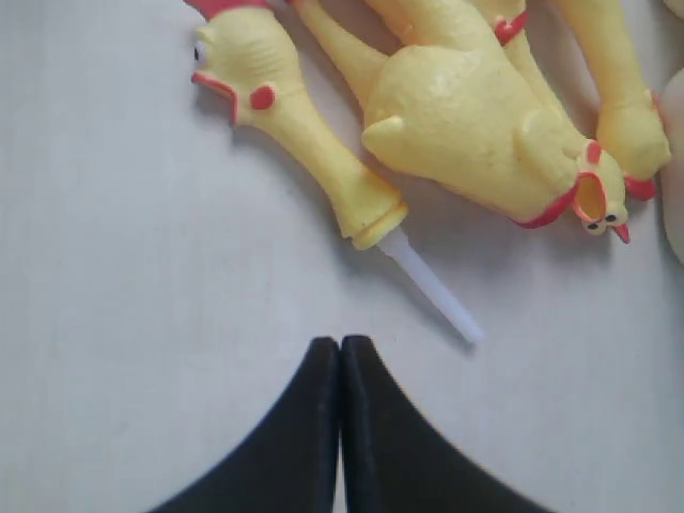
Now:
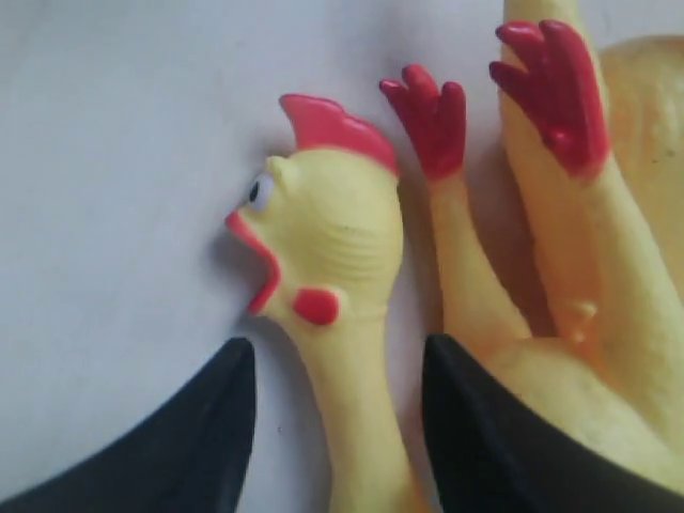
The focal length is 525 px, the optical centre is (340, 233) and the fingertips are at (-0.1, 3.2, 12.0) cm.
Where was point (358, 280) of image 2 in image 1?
[275, 71]
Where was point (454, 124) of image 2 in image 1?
out of view
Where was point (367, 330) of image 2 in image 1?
[297, 98]
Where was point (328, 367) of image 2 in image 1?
[286, 128]
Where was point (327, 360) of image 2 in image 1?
[283, 125]
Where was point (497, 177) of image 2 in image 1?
out of view
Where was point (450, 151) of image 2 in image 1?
out of view
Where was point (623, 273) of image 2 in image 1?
out of view
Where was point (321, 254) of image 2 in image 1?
[247, 67]
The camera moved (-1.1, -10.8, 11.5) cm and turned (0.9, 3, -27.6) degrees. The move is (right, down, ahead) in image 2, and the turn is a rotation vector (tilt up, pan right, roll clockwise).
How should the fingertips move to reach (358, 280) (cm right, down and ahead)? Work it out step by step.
Same point in image 1: (275, 71)
Lens distortion: small
Without the rotation = (275, 71) rotated by (-0.9, -3, 27.6) degrees = (329, 61)
Disparity in y = 61 - 280 = -219 px
Pixels from centre = 61 - 233 = -172 px
Depth = (focal length × move down - pixels from centre × move ahead) / disparity = (525 × (-10.8) - (-172) × 11.5) / (-219) = (-5670 - (-1978)) / (-219) = -3692 / (-219) = 16.9 cm
Right of the camera = (x - centre x) × depth / focal length = (358 - 340) × 16.9 / 525 = 0.6 cm
Down from the camera = (y - centre y) × depth / focal length = (280 - 233) × 16.9 / 525 = 1.5 cm
Offset = (right, down, depth) - fingertips = (0.6, 1.5, 16.9) - (-0.1, 3.2, 12.0) = (0.7, -1.7, 4.9) cm
Between the fingers? no
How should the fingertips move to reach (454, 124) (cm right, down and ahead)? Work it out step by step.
Same point in image 1: out of view, so can't triangulate
Depth ≈ 17.4 cm
Right of the camera = (x - centre x) × depth / focal length = (454 - 340) × 17.4 / 525 = 3.8 cm
Down from the camera = (y - centre y) × depth / focal length = (124 - 233) × 17.4 / 525 = -3.6 cm
Offset = (right, down, depth) - fingertips = (3.8, -3.6, 17.4) - (-0.1, 3.2, 12.0) = (3.9, -6.8, 5.4) cm
Between the fingers? no
